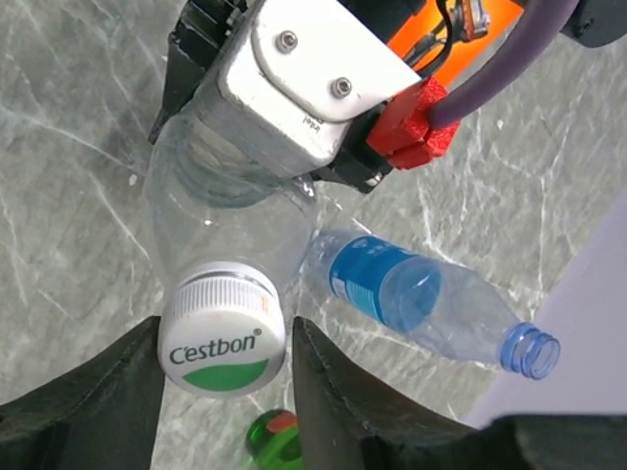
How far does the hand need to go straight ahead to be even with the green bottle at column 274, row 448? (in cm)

9.4 cm

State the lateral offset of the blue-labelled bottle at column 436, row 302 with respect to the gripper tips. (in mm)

right 136 mm

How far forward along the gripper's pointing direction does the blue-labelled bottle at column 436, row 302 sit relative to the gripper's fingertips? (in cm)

12.7 cm

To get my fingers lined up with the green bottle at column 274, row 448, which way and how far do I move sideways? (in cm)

right 3.2 cm

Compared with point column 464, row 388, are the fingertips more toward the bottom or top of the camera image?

top

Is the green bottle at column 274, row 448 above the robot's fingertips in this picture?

no

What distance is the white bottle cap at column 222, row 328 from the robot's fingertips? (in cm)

2.0 cm

